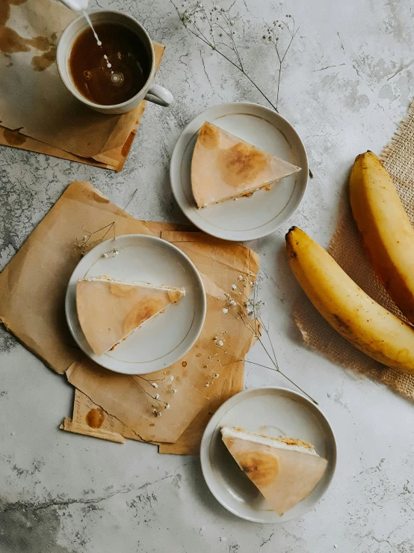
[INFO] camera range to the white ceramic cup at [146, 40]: 62.3 cm.
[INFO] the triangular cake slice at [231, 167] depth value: 67.9 cm.
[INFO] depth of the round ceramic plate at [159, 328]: 68.3 cm.
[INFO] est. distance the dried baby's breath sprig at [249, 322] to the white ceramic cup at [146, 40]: 28.3 cm.
